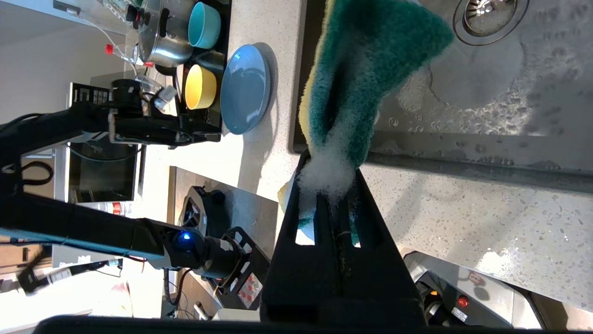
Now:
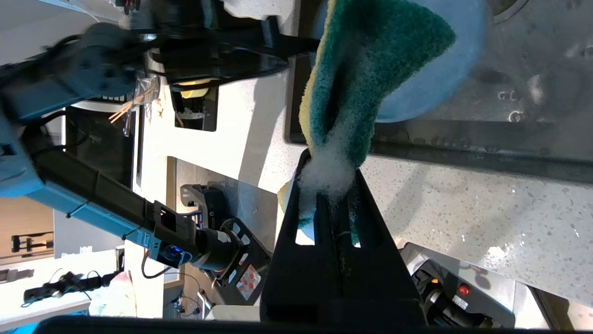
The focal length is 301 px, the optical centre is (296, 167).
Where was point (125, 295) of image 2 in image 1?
[121, 306]
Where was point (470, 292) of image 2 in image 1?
[469, 305]
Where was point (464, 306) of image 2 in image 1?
[463, 318]
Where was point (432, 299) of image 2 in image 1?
[431, 312]
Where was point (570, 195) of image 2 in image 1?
[559, 201]
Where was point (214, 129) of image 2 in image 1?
[218, 139]
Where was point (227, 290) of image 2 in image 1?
[229, 298]
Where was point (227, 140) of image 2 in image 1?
[229, 150]
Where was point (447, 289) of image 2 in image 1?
[446, 301]
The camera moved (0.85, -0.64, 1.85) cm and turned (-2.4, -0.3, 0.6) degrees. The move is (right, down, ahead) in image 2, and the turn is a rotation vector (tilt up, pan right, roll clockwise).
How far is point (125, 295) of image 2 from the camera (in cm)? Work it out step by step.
Same point in image 1: (121, 306)
Lens distortion: small
Corrected for the turn = (121, 306) rotated by (2.4, 0.3, -0.6) degrees = (128, 292)
Shift in x = 128 - 125 = 3 px, too small to triangulate
Depth by eye ≈ 161.7 cm
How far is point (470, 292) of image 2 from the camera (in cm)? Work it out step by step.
Same point in image 1: (469, 305)
Lens distortion: small
Corrected for the turn = (469, 305) rotated by (2.4, 0.3, -0.6) degrees = (469, 289)
Shift in y = 289 - 292 = -3 px, too small to triangulate
Depth by eye ≈ 87.8 cm
